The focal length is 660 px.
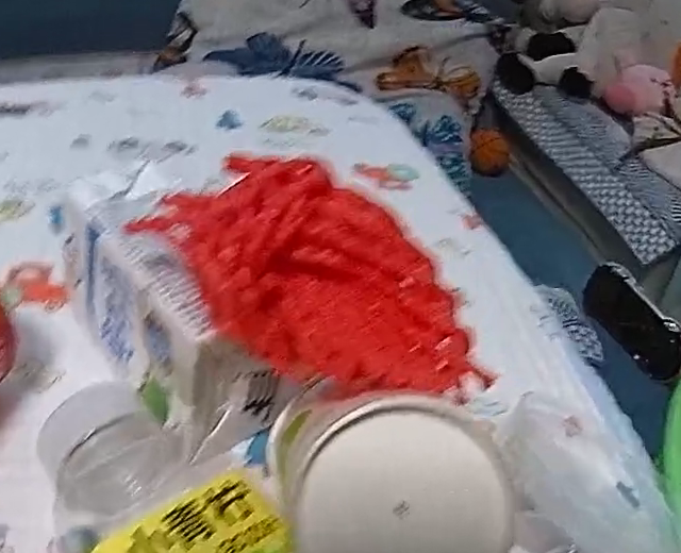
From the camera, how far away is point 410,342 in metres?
0.166

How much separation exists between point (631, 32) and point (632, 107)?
18.9 cm

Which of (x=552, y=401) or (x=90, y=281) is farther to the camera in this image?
(x=552, y=401)

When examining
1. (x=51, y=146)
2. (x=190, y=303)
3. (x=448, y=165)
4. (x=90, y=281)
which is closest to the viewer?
(x=190, y=303)

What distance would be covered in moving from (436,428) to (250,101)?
15.92 inches

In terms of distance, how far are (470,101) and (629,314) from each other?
21.45 inches

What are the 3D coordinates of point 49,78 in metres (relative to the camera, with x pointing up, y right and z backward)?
(0.389, -0.511, -1.084)

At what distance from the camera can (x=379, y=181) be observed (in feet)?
1.424

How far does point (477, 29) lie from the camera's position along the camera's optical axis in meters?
1.203

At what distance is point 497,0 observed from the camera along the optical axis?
128.9 cm

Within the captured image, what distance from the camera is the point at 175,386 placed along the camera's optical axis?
20.9cm

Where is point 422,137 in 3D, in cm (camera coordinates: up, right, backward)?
(24.1, 14.1, -110.3)

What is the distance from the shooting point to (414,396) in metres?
0.145

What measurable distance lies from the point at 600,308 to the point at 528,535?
0.739 metres

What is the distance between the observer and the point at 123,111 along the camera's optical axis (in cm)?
44.6

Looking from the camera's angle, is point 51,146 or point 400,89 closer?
point 51,146

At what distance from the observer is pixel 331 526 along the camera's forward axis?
0.458 feet

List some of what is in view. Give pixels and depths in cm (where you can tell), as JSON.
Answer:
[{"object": "white paper cup", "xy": [399, 506], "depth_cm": 14.1}, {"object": "milk carton", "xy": [136, 288], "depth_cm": 21.3}, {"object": "bunched red net bag", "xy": [319, 267]}]
